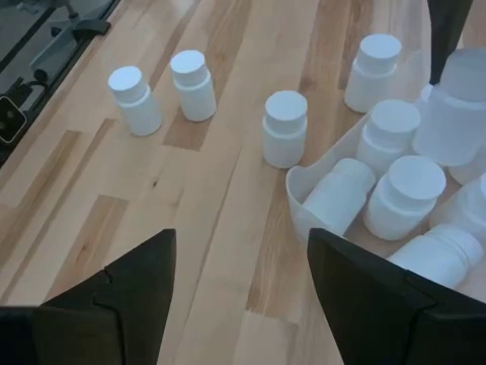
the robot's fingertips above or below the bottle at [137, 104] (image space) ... below
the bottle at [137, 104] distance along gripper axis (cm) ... 25.2
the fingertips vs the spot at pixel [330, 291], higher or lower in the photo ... higher
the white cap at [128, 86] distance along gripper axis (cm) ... 24.2
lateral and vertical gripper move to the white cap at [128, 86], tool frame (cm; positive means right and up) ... [-9.5, +3.2]
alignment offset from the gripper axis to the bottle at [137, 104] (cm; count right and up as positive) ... [-8.9, +1.3]
